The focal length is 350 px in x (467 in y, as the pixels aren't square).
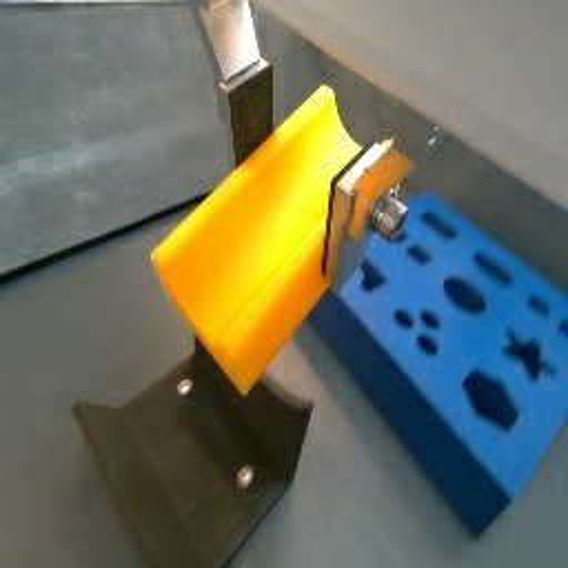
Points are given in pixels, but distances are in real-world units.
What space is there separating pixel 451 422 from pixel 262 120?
8.29 inches

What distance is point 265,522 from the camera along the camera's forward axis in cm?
24.2

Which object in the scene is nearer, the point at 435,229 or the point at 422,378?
the point at 422,378

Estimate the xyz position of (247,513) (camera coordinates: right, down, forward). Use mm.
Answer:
(-21, 119, 237)

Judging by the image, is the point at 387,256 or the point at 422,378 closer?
the point at 422,378

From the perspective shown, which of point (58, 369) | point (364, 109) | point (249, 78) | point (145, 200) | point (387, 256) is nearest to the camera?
point (249, 78)

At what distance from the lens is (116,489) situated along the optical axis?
0.20 meters

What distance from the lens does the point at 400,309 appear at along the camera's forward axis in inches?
12.56

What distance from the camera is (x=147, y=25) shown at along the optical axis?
45.4 cm

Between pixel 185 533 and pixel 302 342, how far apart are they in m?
0.17

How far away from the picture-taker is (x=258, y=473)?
0.25 meters

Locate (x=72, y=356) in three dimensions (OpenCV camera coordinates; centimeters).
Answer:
(-17.8, 4.7, 29.8)

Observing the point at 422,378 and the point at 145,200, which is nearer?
the point at 422,378

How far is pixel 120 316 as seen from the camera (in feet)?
1.09

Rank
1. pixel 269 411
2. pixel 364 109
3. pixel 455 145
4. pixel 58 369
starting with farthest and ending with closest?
pixel 364 109 → pixel 455 145 → pixel 58 369 → pixel 269 411

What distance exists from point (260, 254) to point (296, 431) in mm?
117

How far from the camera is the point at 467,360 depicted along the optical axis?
0.957 feet

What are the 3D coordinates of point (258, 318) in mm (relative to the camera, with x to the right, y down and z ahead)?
(-8, 10, 139)

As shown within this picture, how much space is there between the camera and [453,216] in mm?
440

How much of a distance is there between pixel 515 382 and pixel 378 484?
133 mm

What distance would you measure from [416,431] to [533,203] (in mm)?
343

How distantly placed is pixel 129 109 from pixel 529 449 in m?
0.47

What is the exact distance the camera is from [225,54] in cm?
13.7
